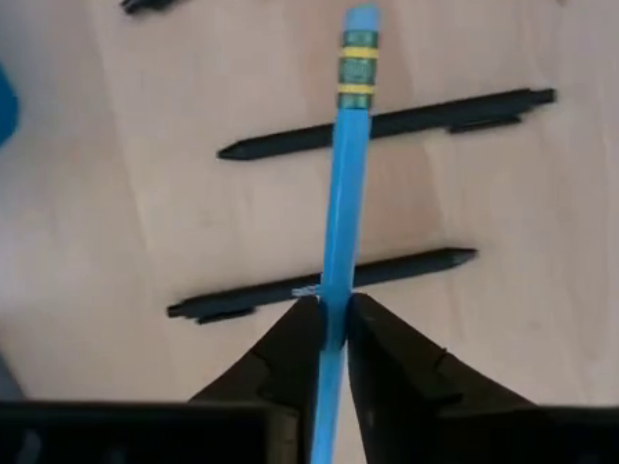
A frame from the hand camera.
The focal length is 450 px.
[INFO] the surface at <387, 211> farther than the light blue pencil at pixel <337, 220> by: 10.8 centimeters
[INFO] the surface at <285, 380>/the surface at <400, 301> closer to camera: the surface at <285, 380>
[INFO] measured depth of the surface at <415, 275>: 19.9 centimeters
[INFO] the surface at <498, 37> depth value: 19.3 centimeters
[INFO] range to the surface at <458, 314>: 20.2 centimeters
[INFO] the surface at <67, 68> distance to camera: 22.7 centimeters
